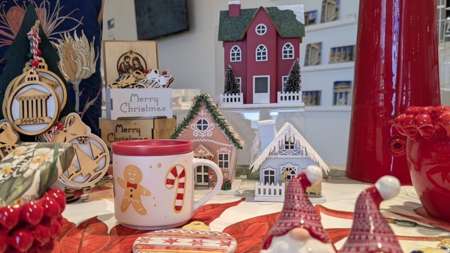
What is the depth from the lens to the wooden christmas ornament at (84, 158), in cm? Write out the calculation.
Opposite edges: (53, 126), (97, 181)
Actual size across the view: about 10.6 cm
Apparent size = sqrt((97 - 53)^2 + (181 - 126)^2) = 70 px
Focal length: about 410 px
Distance from the camera = focal length * actual size / apparent size = 410 * 10.6 / 70 = 62.1 cm
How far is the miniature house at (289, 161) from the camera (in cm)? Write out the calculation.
Opposite edges: (272, 120), (272, 201)
Actual size across the view: about 11.5 cm
Apparent size = 201 - 120 = 81 px
Distance from the camera = focal length * actual size / apparent size = 410 * 11.5 / 81 = 58.2 cm
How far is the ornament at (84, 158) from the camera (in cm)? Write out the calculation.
Opposite edges: (54, 125), (98, 182)
Actual size across the view: about 10.6 cm
Apparent size = sqrt((98 - 54)^2 + (182 - 125)^2) = 72 px
Distance from the camera = focal length * actual size / apparent size = 410 * 10.6 / 72 = 60.4 cm
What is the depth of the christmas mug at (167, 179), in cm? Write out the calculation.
Opposite edges: (113, 182), (223, 182)
Actual size across the view: about 12.4 cm
Apparent size = 223 - 113 = 110 px
Distance from the camera = focal length * actual size / apparent size = 410 * 12.4 / 110 = 46.2 cm
